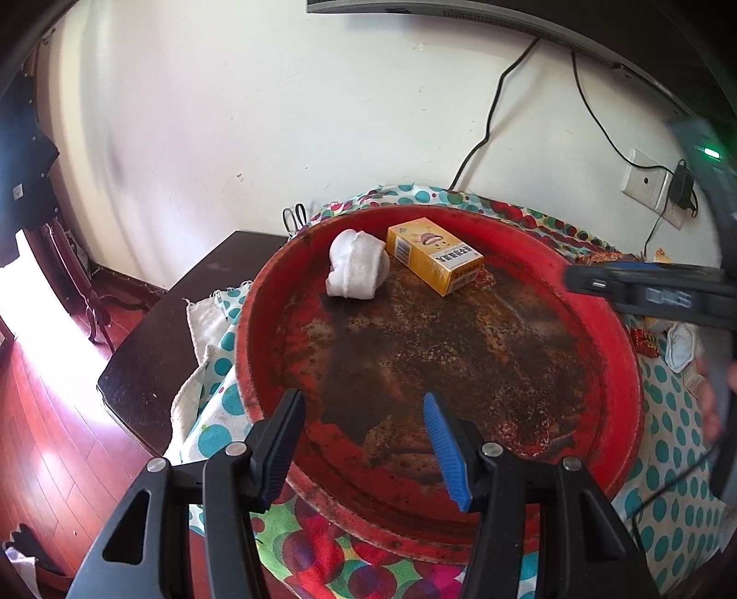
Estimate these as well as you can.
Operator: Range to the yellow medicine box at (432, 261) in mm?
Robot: 240 mm
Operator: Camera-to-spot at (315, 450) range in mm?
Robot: 152 mm
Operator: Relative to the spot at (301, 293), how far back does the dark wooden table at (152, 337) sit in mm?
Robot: 144 mm
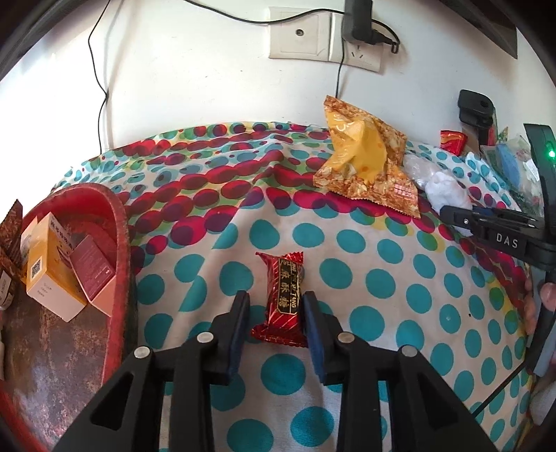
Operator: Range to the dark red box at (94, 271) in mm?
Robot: 103 mm
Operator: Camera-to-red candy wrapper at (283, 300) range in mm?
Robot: 107 mm
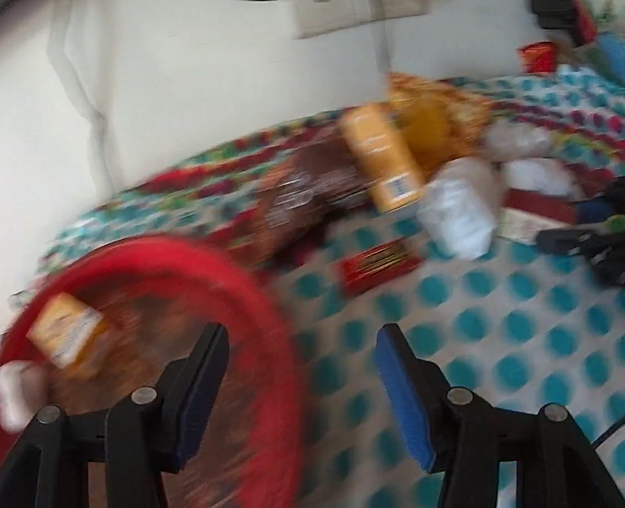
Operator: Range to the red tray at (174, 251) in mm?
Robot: 282 mm
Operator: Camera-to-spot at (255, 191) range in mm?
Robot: 350 mm
